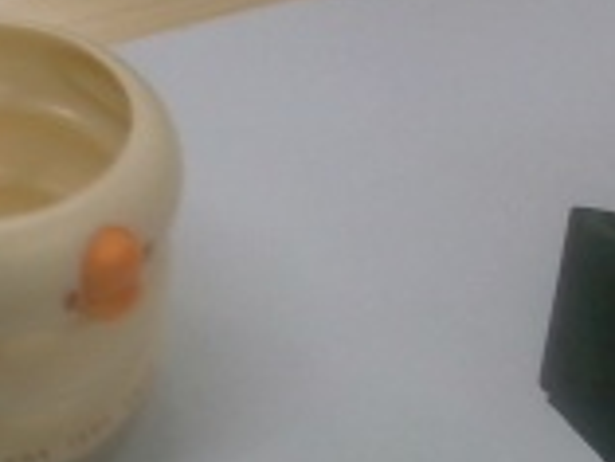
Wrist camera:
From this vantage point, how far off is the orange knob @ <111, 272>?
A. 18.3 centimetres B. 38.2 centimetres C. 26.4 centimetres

A

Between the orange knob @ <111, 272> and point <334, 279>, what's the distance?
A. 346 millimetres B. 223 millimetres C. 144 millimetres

C

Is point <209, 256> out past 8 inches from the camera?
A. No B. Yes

B

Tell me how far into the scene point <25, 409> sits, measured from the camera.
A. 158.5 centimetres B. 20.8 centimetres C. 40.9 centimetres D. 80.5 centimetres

B

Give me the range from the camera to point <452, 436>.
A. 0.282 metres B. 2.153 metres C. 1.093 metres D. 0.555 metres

A

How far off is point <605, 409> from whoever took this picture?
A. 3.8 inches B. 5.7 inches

A

